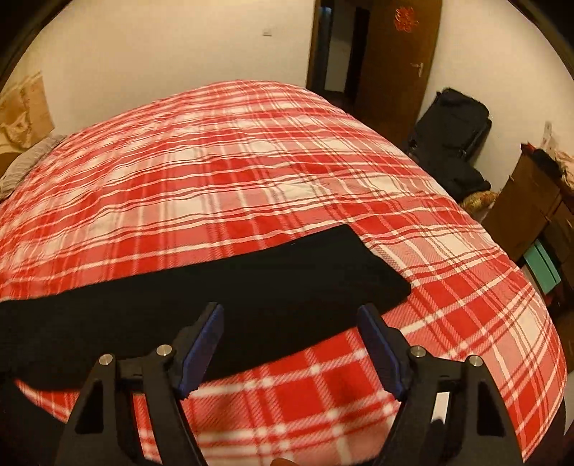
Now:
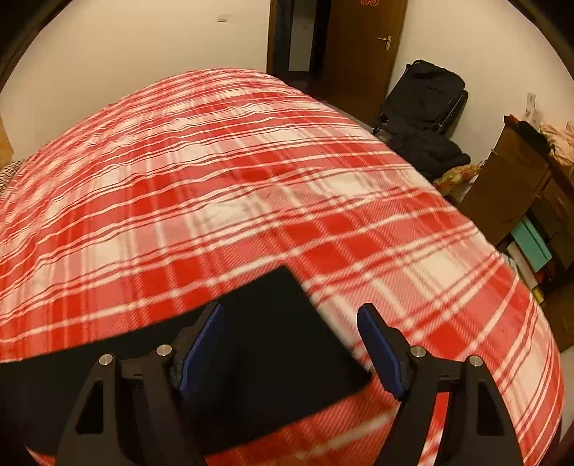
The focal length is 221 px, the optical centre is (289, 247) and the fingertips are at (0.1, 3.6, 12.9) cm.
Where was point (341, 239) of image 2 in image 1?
[382, 215]
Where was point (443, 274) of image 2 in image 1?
[455, 247]
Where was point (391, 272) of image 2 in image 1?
[418, 238]
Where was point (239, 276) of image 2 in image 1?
[311, 229]
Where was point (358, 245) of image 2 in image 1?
[394, 220]
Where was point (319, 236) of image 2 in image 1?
[367, 212]
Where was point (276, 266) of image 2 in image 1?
[338, 225]
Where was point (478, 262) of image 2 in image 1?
[483, 248]
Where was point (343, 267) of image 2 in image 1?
[384, 232]
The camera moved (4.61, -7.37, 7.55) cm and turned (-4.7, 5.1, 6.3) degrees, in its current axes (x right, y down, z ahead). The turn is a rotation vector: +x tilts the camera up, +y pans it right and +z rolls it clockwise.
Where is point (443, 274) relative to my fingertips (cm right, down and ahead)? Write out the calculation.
Match in image 1: (455, 247)
Lens distortion: too large to triangulate
Depth by eye: about 19.1 cm
Right of the camera: about 16.3 cm
Down from the camera: about 2.9 cm
Offset = (right, down, depth) - fingertips = (16.3, 2.9, 19.1) - (0.1, 3.6, 12.9) = (16.2, -0.7, 6.2) cm
Between the fingers? no
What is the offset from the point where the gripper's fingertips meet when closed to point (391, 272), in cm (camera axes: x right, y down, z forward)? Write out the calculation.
Match in image 1: (418, 238)
Lens distortion: too large to triangulate
Depth by eye: about 19.5 cm
Right of the camera: about 9.7 cm
Down from the camera: about 2.5 cm
Offset = (right, down, depth) - fingertips = (9.7, 2.5, 19.5) - (0.1, 3.6, 12.9) = (9.6, -1.1, 6.6) cm
Between the fingers? no
